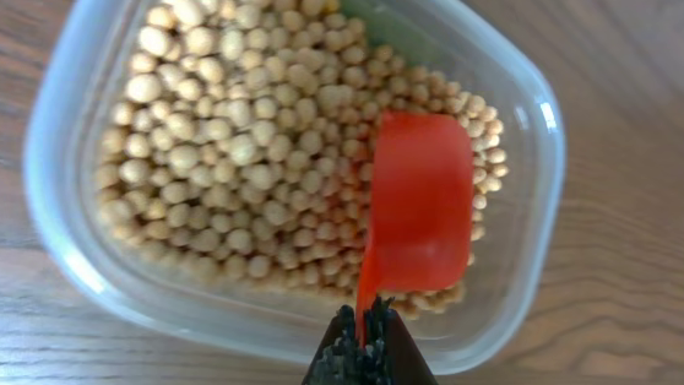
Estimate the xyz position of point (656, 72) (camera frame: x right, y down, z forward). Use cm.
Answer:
(25.5, -9.7, 31.5)

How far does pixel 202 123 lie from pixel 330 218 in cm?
4.9

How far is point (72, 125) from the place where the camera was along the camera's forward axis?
0.285 ft

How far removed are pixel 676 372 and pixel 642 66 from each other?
275 mm

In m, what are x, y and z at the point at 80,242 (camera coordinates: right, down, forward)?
(-0.057, 0.011, 0.087)

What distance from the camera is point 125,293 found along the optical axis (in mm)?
91

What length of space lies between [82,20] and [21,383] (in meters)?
0.132

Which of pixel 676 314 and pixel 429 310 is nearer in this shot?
pixel 429 310

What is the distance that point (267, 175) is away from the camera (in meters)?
0.114

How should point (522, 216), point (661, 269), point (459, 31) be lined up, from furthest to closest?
point (661, 269) > point (522, 216) > point (459, 31)

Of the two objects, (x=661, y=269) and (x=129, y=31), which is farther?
(x=661, y=269)

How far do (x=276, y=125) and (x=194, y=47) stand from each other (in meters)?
0.029

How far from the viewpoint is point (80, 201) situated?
90 mm

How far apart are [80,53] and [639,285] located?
392mm

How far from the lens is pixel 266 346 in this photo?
0.107 m

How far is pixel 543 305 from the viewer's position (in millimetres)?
262

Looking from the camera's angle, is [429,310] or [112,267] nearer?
[112,267]

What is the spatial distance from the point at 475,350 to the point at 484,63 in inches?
4.08

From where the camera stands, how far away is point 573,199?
0.272m

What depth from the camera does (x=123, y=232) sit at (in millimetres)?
100

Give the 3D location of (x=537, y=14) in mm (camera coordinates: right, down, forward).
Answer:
(125, -114, 250)

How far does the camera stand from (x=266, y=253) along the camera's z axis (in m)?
0.122

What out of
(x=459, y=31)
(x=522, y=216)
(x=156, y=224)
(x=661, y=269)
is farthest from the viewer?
(x=661, y=269)
